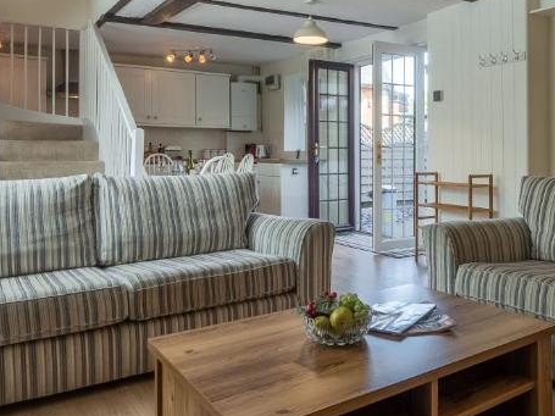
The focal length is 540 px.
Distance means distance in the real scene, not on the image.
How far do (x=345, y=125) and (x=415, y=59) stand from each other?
1449 mm

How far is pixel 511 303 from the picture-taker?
7.59 feet

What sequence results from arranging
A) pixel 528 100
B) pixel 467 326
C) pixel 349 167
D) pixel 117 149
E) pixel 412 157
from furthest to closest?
pixel 349 167 → pixel 412 157 → pixel 117 149 → pixel 528 100 → pixel 467 326

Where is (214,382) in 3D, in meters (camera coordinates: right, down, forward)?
(-0.15, 0.44, 1.46)

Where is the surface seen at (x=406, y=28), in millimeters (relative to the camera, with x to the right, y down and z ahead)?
(1411, -1933, 5551)

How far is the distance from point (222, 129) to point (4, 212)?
543cm

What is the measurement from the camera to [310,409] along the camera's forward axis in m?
1.27

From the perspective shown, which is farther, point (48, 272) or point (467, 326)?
point (48, 272)

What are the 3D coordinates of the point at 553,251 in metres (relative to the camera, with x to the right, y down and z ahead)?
(1.43, 0.23, 2.63)

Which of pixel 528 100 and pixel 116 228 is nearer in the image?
pixel 116 228

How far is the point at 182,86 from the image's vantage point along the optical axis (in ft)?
24.4

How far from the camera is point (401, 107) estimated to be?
18.7ft

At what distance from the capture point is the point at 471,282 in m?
2.52

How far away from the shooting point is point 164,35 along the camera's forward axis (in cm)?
636

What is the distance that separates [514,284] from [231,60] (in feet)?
20.6

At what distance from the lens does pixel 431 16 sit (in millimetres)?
4951

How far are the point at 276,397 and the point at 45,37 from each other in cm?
635

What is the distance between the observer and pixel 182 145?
7871mm

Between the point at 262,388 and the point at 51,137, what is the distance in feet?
16.6

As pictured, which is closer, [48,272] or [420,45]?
[48,272]

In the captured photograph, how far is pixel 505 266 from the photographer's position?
251 cm

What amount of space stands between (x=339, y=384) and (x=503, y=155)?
140 inches

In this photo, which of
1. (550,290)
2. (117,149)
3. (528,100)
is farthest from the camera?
(117,149)
